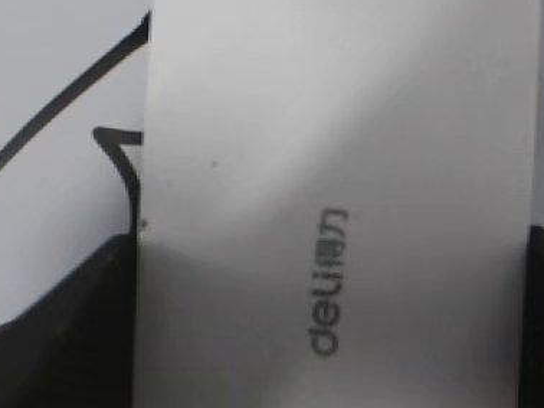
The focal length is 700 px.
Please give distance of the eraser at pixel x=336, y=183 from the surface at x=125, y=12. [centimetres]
6.2 centimetres

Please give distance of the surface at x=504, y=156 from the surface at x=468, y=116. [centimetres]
0.8 centimetres

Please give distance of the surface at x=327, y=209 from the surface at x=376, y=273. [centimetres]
1.2 centimetres

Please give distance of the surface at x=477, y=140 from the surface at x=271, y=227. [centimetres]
3.3 centimetres

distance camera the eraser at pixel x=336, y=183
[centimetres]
10.5 centimetres

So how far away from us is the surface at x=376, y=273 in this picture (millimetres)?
106 millimetres

